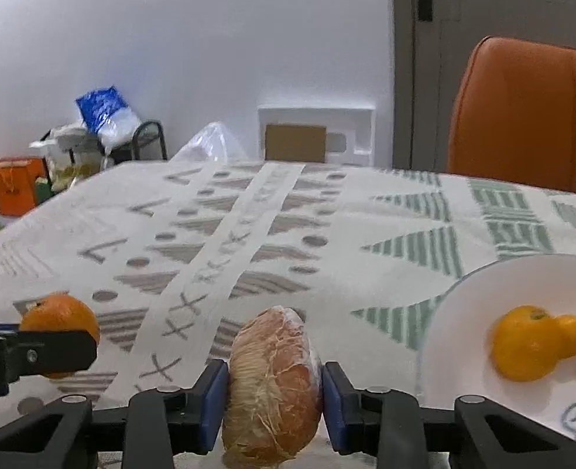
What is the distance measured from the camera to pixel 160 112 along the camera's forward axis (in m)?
1.842

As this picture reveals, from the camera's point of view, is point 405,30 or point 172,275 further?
point 405,30

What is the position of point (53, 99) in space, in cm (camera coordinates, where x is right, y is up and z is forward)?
(-120.1, 71.9, 195.6)

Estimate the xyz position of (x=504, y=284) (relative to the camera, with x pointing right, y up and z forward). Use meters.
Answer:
(0.119, -0.026, 0.218)

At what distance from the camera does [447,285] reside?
0.270m

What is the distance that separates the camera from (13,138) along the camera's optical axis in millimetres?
2141

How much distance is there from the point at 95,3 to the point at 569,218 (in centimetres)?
202.4

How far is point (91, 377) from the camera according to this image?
0.717ft

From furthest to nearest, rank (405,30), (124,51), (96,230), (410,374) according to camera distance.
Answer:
(124,51)
(405,30)
(96,230)
(410,374)

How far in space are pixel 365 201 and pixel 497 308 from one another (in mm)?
191

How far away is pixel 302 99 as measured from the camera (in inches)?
64.95

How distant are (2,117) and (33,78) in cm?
38.5

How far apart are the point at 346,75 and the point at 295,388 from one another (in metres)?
1.594

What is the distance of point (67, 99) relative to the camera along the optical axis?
6.339ft

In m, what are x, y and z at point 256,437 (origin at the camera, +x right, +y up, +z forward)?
(-0.008, -0.054, 0.107)

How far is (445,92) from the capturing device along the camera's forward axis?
4.832ft

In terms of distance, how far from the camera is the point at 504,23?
4.215 feet

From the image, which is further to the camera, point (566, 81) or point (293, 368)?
point (566, 81)

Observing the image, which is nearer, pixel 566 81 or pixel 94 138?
pixel 566 81

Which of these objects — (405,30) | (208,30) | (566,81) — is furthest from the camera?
(208,30)

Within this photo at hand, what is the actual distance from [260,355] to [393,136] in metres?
1.590

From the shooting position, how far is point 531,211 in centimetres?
36.5

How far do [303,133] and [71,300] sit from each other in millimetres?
1537
